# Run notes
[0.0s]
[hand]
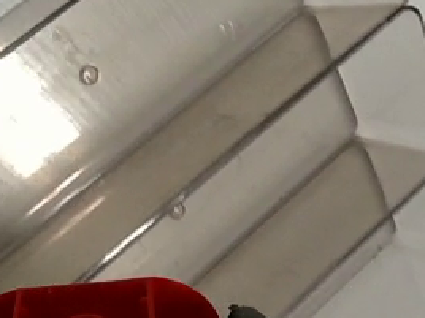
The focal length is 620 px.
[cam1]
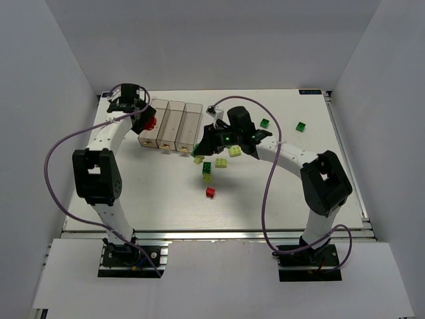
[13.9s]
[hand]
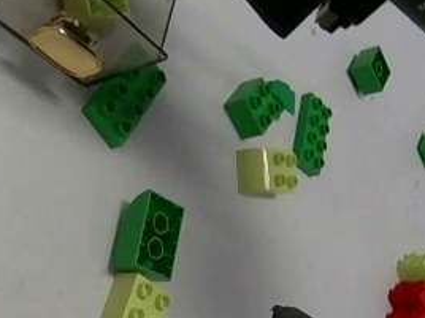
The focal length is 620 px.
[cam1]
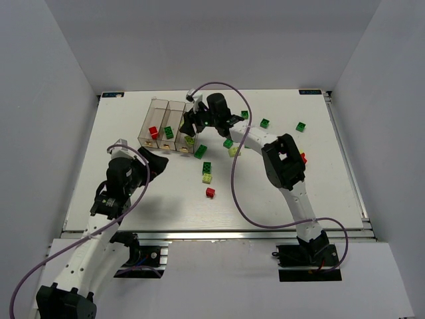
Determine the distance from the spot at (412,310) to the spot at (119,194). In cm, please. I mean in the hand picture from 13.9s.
37.2
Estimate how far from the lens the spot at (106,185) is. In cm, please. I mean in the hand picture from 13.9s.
37.2
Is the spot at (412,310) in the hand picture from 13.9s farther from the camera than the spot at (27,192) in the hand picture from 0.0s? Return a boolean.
true
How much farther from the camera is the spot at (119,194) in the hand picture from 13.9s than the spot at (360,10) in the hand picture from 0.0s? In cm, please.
9.3
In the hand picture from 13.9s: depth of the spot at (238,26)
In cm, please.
50.0
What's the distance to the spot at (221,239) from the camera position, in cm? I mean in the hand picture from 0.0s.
32.0
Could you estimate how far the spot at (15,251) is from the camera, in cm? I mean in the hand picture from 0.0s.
25.9
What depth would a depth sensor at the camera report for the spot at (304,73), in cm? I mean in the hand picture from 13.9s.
56.6
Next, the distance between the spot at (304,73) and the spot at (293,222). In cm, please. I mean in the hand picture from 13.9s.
13.2
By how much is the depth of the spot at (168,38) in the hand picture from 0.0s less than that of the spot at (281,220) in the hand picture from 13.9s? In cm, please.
22.6
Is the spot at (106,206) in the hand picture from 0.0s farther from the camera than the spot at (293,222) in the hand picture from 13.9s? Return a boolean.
false
